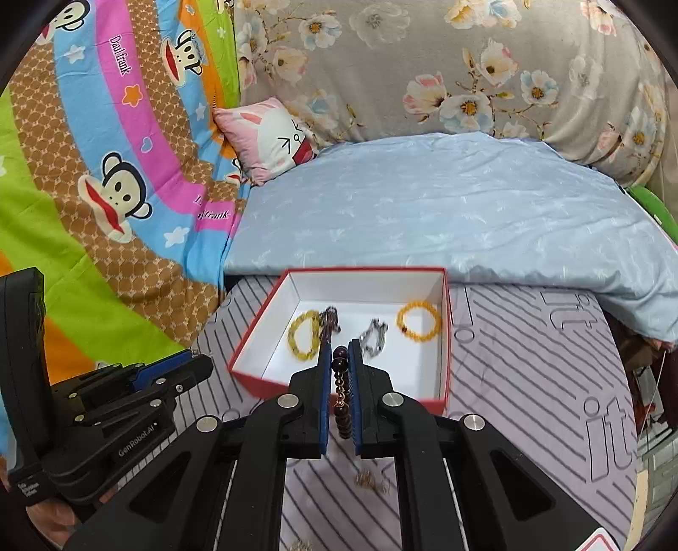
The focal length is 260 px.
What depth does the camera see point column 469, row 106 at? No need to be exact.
0.75 meters.

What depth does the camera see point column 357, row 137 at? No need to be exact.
1.00 meters.

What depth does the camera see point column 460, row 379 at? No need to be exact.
0.26 meters.

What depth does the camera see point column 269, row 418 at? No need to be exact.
0.07 meters.

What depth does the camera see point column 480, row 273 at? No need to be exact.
0.35 meters.

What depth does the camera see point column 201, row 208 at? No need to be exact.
0.59 meters.

